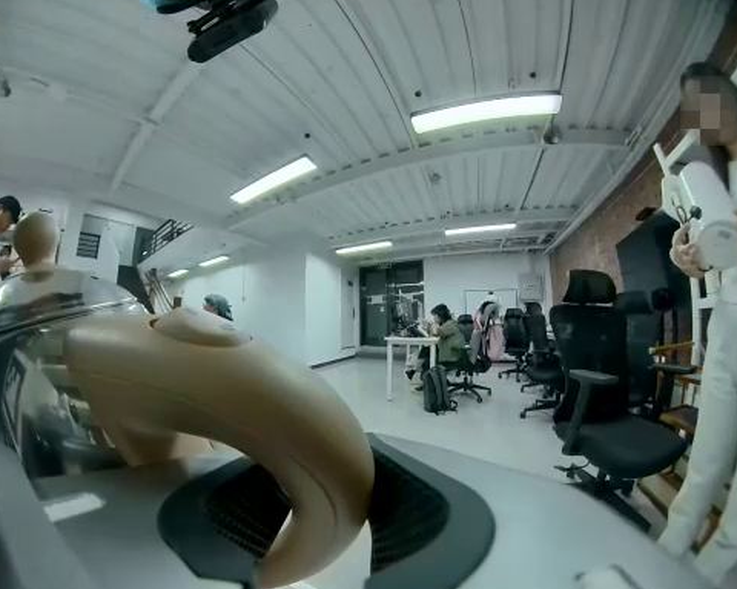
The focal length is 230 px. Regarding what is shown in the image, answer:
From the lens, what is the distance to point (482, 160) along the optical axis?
8.719ft

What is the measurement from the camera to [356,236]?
4.888 m

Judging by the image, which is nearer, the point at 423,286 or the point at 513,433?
the point at 513,433

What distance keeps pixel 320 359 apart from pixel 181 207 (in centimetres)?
374.9

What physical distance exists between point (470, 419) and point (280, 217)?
4.120 metres

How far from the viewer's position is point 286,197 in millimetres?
3101

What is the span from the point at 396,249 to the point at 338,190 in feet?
6.941

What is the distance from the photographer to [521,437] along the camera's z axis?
1524 mm

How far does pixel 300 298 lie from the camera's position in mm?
4373

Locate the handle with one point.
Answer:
[269,413]

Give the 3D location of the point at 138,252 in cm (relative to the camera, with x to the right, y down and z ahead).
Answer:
(-738.7, -165.2, 552.9)

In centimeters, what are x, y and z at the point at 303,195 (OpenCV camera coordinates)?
(-84.9, -136.0, 300.6)

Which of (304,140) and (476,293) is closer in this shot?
(304,140)

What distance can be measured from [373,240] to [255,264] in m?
2.649

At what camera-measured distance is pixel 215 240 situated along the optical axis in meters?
4.452

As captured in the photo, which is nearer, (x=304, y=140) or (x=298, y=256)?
(x=304, y=140)

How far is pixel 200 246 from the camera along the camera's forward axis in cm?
451.8

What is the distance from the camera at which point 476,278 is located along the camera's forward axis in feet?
16.293
